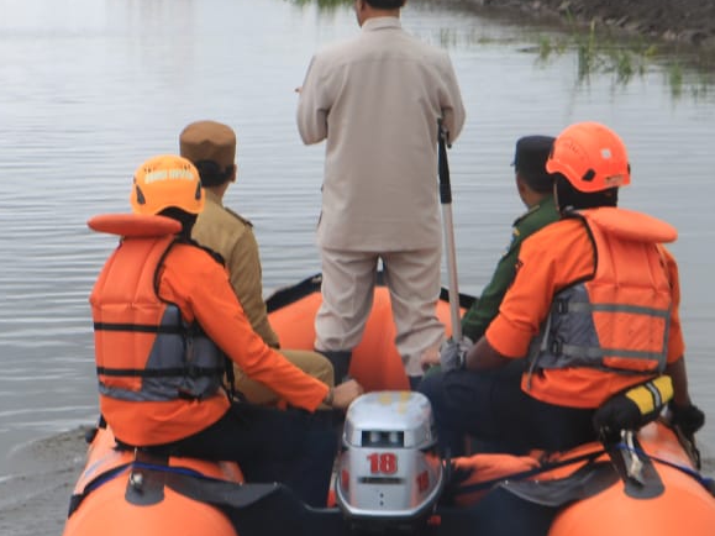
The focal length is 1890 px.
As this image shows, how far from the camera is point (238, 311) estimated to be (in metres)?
6.55

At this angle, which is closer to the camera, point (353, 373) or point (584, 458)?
point (584, 458)

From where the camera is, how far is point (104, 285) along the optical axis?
21.7 ft

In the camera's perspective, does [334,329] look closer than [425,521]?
No

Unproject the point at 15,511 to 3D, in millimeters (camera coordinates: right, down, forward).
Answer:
(-1409, 1009, 7715)

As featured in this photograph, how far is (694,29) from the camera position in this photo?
32.3 m

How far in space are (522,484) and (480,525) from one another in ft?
0.71

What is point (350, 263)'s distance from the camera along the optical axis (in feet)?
25.5

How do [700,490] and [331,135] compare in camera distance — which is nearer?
[700,490]

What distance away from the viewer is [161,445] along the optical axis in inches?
266

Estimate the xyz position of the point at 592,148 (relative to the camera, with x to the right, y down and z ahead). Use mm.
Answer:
(807, -412, 6711)

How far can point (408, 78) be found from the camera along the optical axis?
7.63m

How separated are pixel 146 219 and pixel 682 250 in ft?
24.7

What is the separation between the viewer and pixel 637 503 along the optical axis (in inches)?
253

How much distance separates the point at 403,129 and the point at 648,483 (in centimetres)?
188

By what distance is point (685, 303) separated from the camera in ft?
38.4

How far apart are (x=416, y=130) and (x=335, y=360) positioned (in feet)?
3.34

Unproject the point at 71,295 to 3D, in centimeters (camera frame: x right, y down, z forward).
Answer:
(-181, 17, 1187)

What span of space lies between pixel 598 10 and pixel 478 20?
2347 millimetres

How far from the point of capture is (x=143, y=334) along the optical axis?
6.55 m

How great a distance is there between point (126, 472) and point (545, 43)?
24.0m
